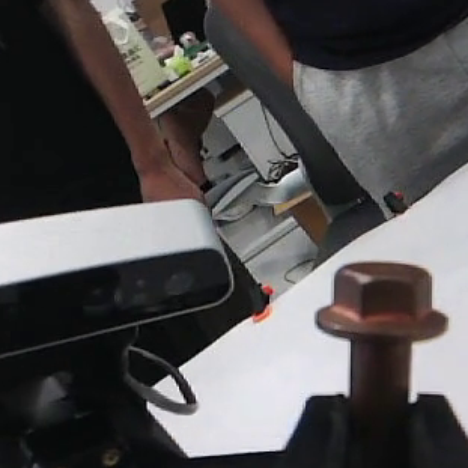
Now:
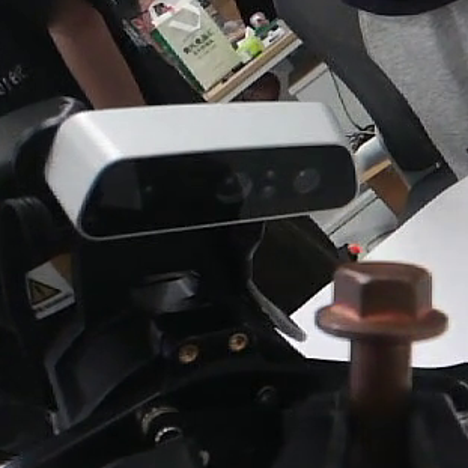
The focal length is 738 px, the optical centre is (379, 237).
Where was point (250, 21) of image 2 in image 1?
[180, 40]
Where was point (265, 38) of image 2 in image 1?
[194, 58]
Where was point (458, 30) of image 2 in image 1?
[388, 87]
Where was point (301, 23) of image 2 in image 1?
[231, 53]
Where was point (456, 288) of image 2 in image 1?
hidden
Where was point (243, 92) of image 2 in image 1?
[171, 111]
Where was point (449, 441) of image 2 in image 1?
on the gripper
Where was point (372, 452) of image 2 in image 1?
on the gripper
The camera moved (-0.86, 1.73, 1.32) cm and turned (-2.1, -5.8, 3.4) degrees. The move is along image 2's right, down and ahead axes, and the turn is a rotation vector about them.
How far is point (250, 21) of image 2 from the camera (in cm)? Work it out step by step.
Match in image 1: (180, 40)
Lens distortion: small
With the camera's turn undone = (180, 40) rotated by (2.1, 5.8, -3.4) degrees = (245, 25)
Disparity in x = 245 - 250 = -5 px, too small to triangulate
Depth ≈ 296.8 cm
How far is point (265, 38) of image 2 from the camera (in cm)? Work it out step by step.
Match in image 1: (194, 58)
Lens distortion: small
With the camera's turn undone = (194, 58) rotated by (2.1, 5.8, -3.4) degrees = (259, 42)
Disparity in x = 259 - 265 = -6 px, too small to triangulate
Depth ≈ 285.5 cm
